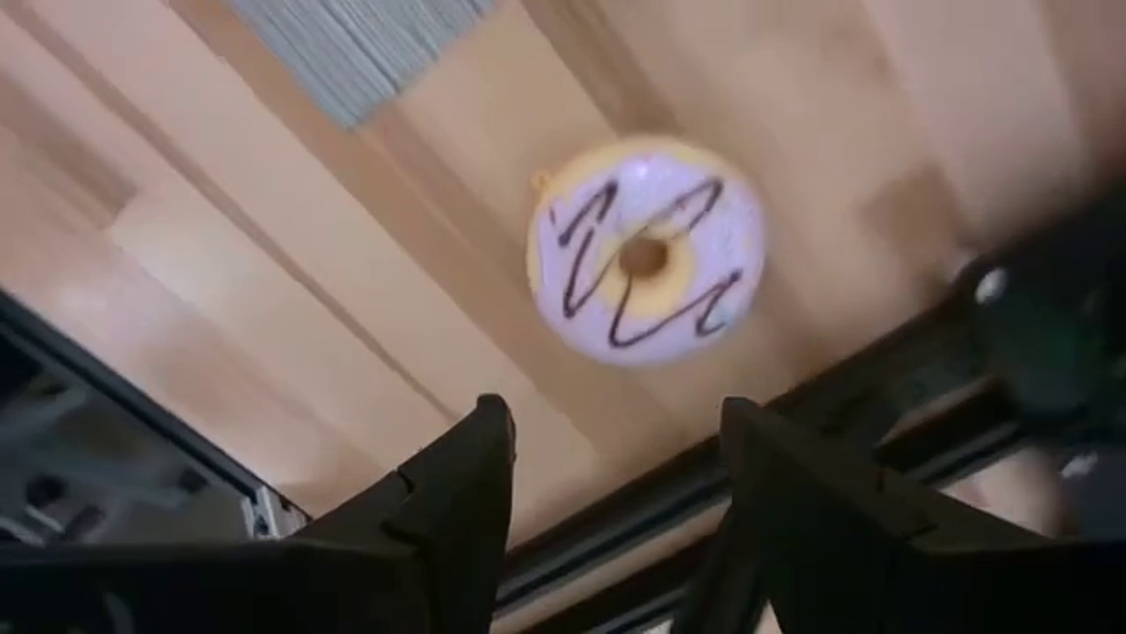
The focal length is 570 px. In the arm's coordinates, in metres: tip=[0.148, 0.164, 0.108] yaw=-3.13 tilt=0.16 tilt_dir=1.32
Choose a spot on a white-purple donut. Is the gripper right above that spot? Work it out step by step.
White-purple donut: at (646, 250)
Where the gripper would land: (608, 232)
Offset right in the picture ≈ 0.015 m
Offset up in the picture ≈ -0.010 m
Picture right, in the arm's axes = (cos(yaw), sin(yaw)) = (cos(-3.13), sin(-3.13)) = (-1.000, -0.012)
Picture up, in the arm's axes = (-sin(yaw), cos(yaw)) = (0.012, -1.000)
Move = offset right · picture right + offset up · picture up = 0.015 · (-1.000, -0.012) + (-0.010) · (0.012, -1.000) = (-0.015, 0.010) m
Target = tip + move = (0.148, 0.164) + (-0.015, 0.010) = (0.133, 0.174) m
Length of the move = √((-0.015)² + 0.010²) = 0.018 m
Lined up (within 0.02 m)? 0.018 < 0.02, so yes
